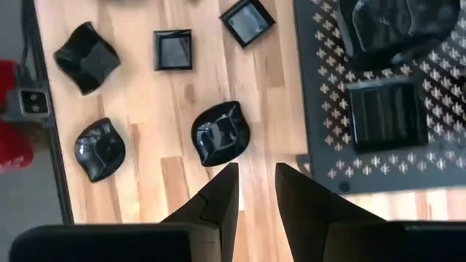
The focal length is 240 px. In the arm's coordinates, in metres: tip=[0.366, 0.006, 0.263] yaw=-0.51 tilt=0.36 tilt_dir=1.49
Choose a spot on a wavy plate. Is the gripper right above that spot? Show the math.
Wavy plate: pixel (220, 134)
Where the gripper would land: (270, 136)
Gap right in the picture ≈ -0.074 m
Gap up in the picture ≈ 0.005 m
Picture right, in the arm's axes = (cos(yaw), sin(yaw)) = (cos(-0.51), sin(-0.51)) = (0.873, -0.488)
Picture up, in the arm's axes = (-sin(yaw), cos(yaw)) = (0.488, 0.873)
Move = gap right × picture right + gap up × picture up = -0.074 × (0.873, -0.488) + 0.005 × (0.488, 0.873) = (-0.062, 0.040) m
New position = tip + move = (0.366, 0.006) + (-0.062, 0.040) = (0.304, 0.046) m
Distance to move = √((-0.062)² + 0.040²) = 0.074 m
Lined up (within 0.02 m)? 0.074 ≥ 0.02, so no
